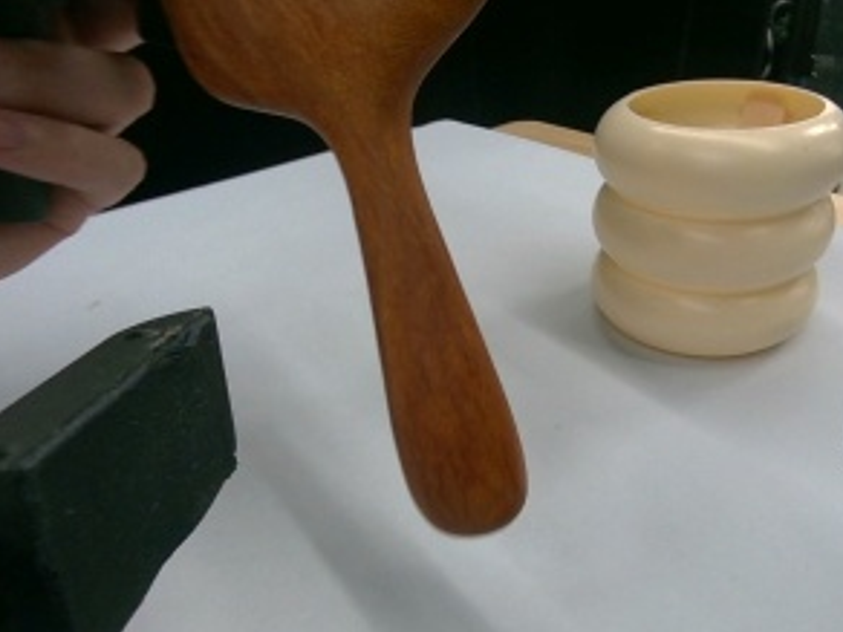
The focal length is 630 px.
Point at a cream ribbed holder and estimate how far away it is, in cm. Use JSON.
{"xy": [723, 154], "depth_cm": 22.6}
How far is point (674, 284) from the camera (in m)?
0.259
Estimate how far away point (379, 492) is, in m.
0.225
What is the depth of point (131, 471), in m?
0.067
